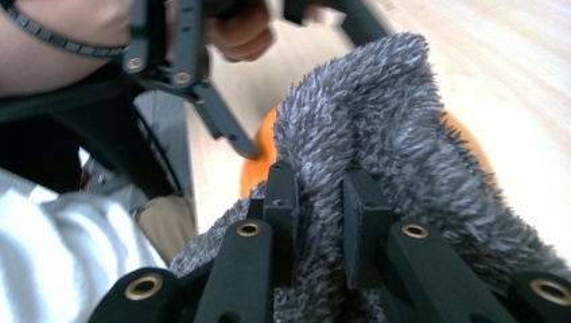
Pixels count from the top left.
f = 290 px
Q: For this image, is the surface at (356, 222) less than 4 centimetres away from the camera? (yes/no)
A: No
Q: In this picture, how far from the camera is the surface at (508, 179)? Reply in plain English.
A: The surface at (508, 179) sits about 18.7 centimetres away.
Q: Of the surface at (113, 178) and the surface at (476, 117), is the latter farther from the camera? (yes/no)
A: No
Q: Which of these is closer to the viewer: the surface at (69, 261) or the surface at (512, 160)? Reply in plain English.
A: The surface at (512, 160), by the look of it.
Q: How far apart are the surface at (512, 160) and the surface at (69, 261) in real space, point to point? Reply in plain English.
A: 36.9 centimetres or so.
